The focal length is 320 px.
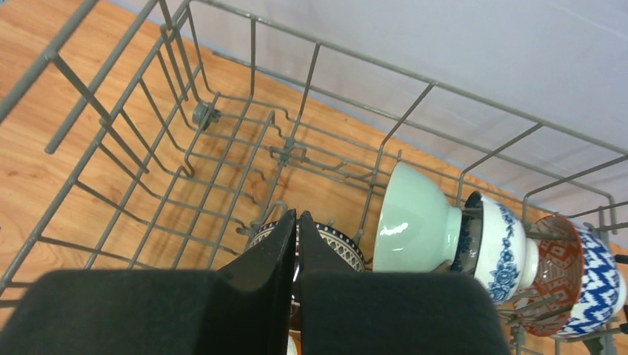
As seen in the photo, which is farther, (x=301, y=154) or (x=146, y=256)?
(x=301, y=154)

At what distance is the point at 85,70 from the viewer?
417 mm

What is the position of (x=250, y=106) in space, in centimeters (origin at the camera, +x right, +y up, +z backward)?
(-8.3, 9.4, -43.7)

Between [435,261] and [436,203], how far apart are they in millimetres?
52

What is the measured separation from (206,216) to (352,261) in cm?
19.2

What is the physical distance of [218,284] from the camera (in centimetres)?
4.0

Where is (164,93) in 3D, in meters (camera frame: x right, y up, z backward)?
(-0.196, 0.110, -0.423)

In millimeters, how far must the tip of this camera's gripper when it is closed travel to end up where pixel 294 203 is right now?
249

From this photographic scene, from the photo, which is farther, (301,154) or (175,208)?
(301,154)

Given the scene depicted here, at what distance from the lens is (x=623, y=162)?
33.5cm

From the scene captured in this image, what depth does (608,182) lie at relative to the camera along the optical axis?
0.364 metres

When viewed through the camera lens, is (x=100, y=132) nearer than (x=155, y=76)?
Yes

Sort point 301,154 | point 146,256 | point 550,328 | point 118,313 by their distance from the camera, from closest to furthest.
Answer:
point 118,313
point 550,328
point 146,256
point 301,154

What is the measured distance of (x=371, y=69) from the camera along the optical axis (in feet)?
1.218

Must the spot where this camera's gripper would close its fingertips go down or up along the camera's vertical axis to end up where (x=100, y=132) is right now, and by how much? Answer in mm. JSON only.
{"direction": "up", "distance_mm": 49}

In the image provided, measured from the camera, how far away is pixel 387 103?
0.405 metres

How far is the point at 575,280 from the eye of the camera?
25.9 cm

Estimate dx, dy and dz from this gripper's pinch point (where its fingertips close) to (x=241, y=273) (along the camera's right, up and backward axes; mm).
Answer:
(-11, -5, 71)

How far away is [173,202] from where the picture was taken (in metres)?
0.368

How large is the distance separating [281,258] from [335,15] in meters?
0.307

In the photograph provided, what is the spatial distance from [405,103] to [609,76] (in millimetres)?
185

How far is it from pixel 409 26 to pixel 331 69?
0.377ft

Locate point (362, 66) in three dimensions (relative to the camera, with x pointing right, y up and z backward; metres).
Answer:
(0.060, 0.128, -0.372)

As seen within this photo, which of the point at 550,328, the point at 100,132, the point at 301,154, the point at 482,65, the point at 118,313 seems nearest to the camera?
the point at 118,313

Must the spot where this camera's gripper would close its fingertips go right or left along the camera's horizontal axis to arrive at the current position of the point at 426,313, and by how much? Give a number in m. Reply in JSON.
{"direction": "right", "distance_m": 0.018}

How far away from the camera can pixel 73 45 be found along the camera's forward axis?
42.7cm

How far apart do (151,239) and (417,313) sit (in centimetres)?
37.9
